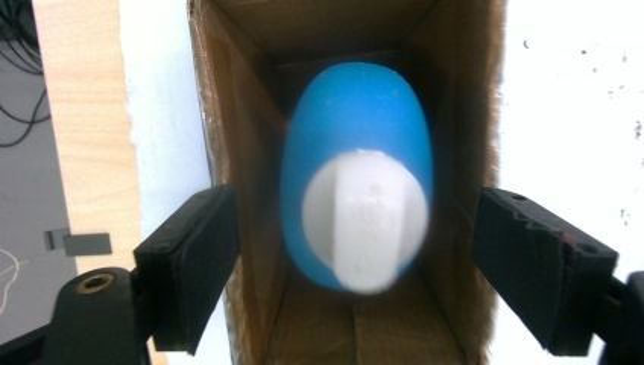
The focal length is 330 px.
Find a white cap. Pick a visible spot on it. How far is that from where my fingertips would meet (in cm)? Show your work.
Where the fingertips would meet: pixel (350, 204), depth: about 11.4 cm
White cap: pixel (363, 219), depth: about 9.1 cm
Forward = object depth - fingertip depth = 9.1 - 11.4 = -2.3 cm
Right of the fingertips: about 0.2 cm
Down from the fingertips: about 0.3 cm
Straight-line distance = sqrt(forward^2 + right^2 + down^2) = sqrt((-2.3)^2 + 0.2^2 + 0.3^2) = 2.3 cm
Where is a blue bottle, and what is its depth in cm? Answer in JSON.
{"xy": [357, 128], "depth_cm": 10.7}
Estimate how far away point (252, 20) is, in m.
0.146
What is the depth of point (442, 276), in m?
0.148
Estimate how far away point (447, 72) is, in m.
0.138
